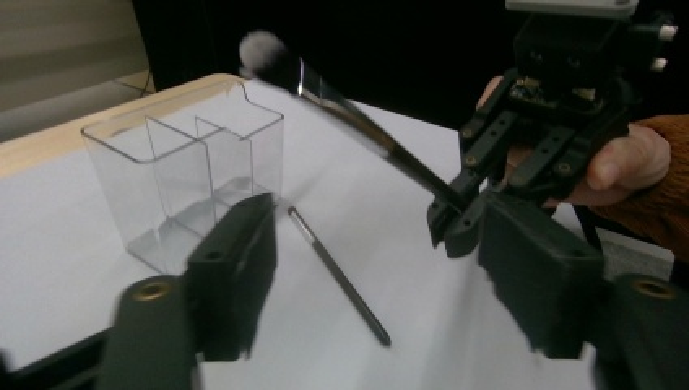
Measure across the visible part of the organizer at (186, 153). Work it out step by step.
Actual span ≈ 13.1 cm
Opposite edges: (111, 208), (281, 144)
Span in pixels = √((281 − 111)² + (208 − 144)²) = 182 px
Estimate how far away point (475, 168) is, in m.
0.194
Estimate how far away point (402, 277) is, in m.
0.282
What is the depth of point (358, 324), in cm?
24.2
